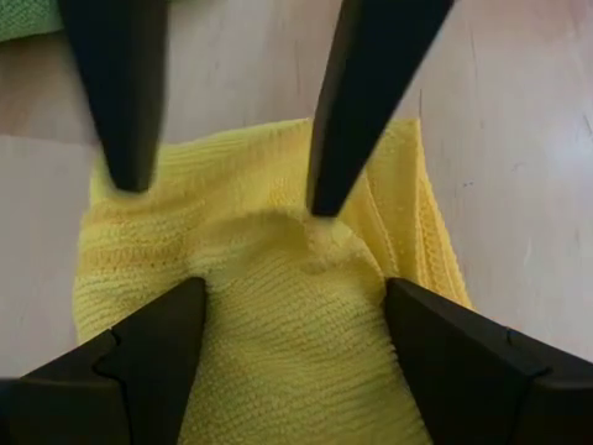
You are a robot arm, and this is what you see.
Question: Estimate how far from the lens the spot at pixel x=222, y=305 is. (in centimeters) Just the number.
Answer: 10.9

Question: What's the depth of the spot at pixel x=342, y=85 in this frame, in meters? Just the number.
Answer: 0.069

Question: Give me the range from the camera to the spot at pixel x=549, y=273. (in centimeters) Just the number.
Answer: 14.3

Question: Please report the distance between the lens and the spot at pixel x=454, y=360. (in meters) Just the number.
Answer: 0.079

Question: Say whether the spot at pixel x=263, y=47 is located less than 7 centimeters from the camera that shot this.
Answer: No

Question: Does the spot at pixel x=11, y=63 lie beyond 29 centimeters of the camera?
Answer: No

